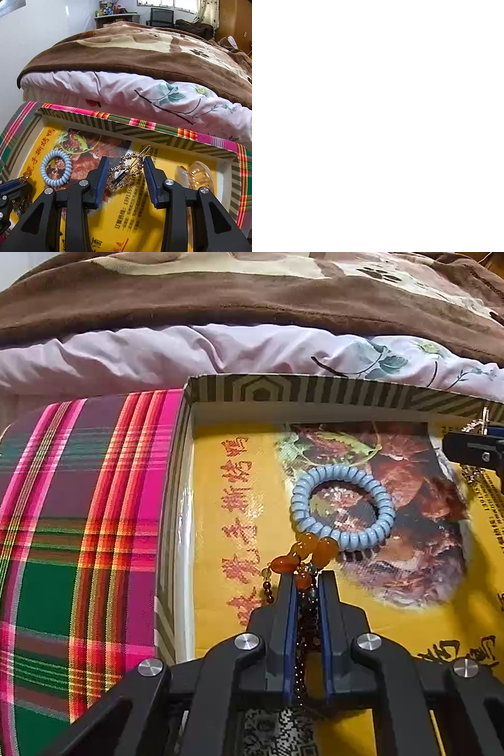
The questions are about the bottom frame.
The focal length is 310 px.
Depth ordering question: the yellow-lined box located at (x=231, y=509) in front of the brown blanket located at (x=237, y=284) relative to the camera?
Yes
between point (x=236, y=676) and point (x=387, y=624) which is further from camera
point (x=387, y=624)
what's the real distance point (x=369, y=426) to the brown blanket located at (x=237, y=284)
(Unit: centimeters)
44.6
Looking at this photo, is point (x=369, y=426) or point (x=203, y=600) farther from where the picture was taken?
point (x=369, y=426)
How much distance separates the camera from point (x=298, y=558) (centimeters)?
13.4
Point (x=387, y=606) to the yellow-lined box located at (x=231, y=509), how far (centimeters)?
9.0
